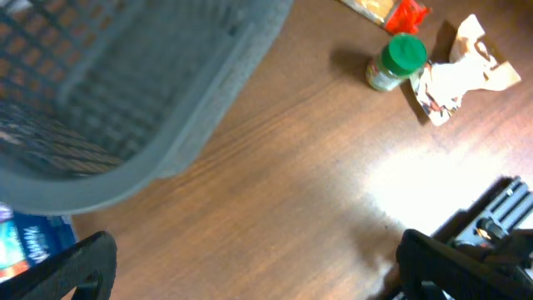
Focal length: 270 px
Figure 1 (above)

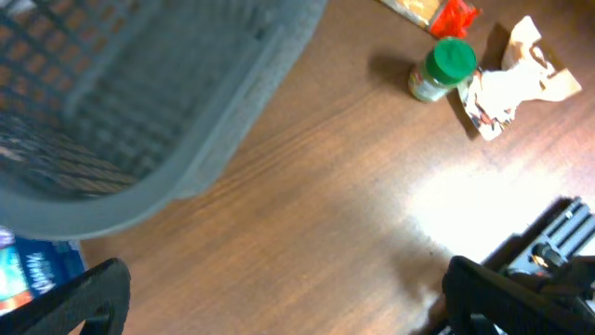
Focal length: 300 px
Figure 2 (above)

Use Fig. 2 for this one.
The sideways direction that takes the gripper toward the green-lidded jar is right.
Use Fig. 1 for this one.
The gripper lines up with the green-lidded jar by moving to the right.
